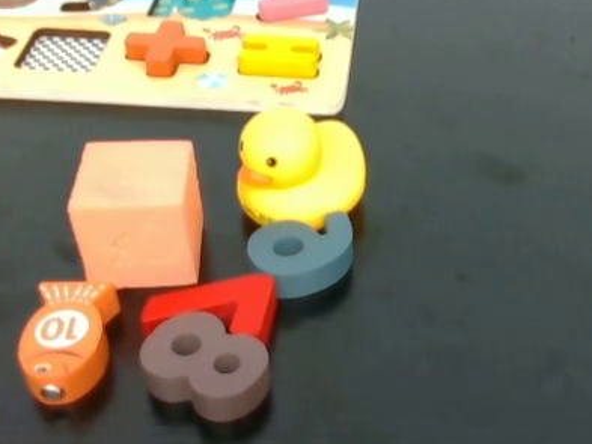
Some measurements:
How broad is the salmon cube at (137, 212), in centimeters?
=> 4.5 centimeters
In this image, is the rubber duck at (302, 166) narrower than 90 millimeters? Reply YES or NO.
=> YES
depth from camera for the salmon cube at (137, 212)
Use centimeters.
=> 29.0 centimeters
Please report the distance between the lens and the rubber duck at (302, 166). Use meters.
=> 0.318 meters
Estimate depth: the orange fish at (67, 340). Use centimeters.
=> 27.4 centimeters
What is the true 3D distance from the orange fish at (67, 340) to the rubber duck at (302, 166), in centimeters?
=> 9.5 centimeters
